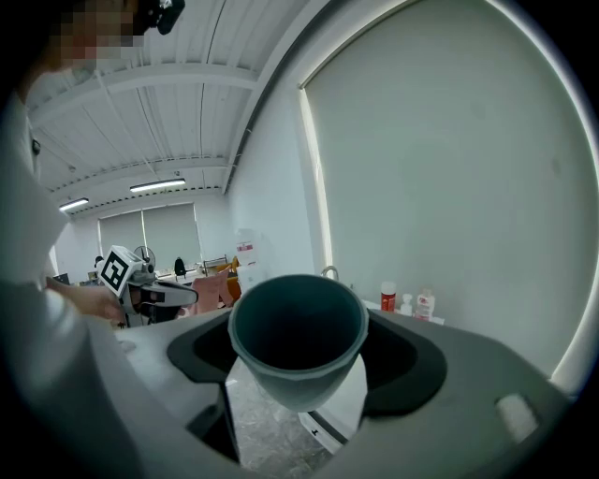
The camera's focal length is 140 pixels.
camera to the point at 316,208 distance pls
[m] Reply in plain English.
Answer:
Around 1.007 metres.
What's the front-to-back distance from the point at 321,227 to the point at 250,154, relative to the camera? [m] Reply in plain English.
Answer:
By about 0.781 metres.
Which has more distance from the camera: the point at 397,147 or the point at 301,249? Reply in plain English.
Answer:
The point at 301,249, it's more distant.
